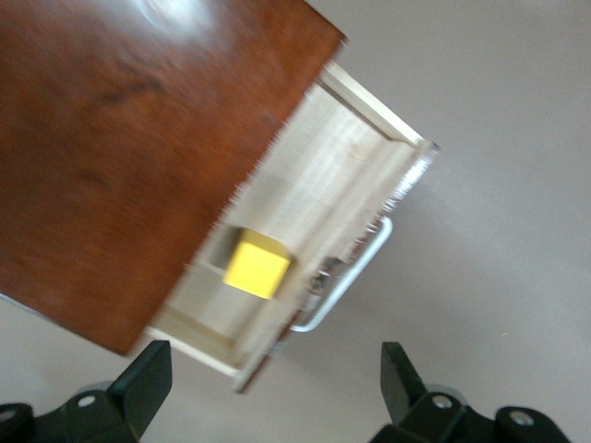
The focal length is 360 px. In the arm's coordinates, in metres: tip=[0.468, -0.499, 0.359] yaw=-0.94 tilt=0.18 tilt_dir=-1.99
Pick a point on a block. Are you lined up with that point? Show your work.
Block: at (258, 265)
Going straight down, the gripper lands at: (268, 226)
Error right in the picture: about -0.012 m
Error up in the picture: about -0.026 m
Picture right, in the arm's axes = (cos(yaw), sin(yaw)) = (cos(-0.94), sin(-0.94)) = (0.590, -0.808)
Picture up, in the arm's axes = (-sin(yaw), cos(yaw)) = (0.808, 0.590)
Move = error right * picture right + error up * picture up = -0.012 * (0.590, -0.808) + (-0.026) * (0.808, 0.590) = (-0.028, -0.006) m
Goal = tip + move = (0.468, -0.499) + (-0.028, -0.006) = (0.440, -0.505) m
Distance to move = sqrt((-0.028)^2 + (-0.006)^2) = 0.029 m
Lined up (within 0.02 m)? 0.029 >= 0.02, so no
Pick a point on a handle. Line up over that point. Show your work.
Handle: at (345, 277)
Going straight down, the gripper lands at: (268, 226)
Error right in the picture: about 0.076 m
Error up in the picture: about -0.040 m
Picture right, in the arm's axes = (cos(yaw), sin(yaw)) = (cos(-0.94), sin(-0.94)) = (0.590, -0.808)
Picture up, in the arm's axes = (-sin(yaw), cos(yaw)) = (0.808, 0.590)
Move = error right * picture right + error up * picture up = 0.076 * (0.590, -0.808) + (-0.040) * (0.808, 0.590) = (0.013, -0.085) m
Goal = tip + move = (0.468, -0.499) + (0.013, -0.085) = (0.481, -0.584) m
Distance to move = sqrt(0.013^2 + (-0.085)^2) = 0.086 m
Already lined up (within 0.02 m)? 0.086 >= 0.02, so no
